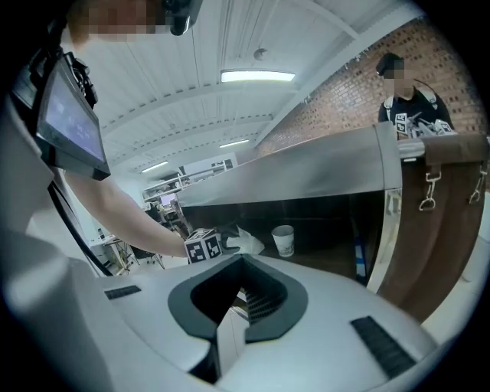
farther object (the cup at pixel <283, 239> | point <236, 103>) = point <236, 103>
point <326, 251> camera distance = 0.29 metres
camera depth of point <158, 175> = 3.84 metres
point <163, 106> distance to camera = 1.48 metres
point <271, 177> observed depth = 0.18 metres
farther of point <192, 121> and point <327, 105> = point <192, 121>
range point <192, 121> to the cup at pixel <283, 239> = 3.28 metres
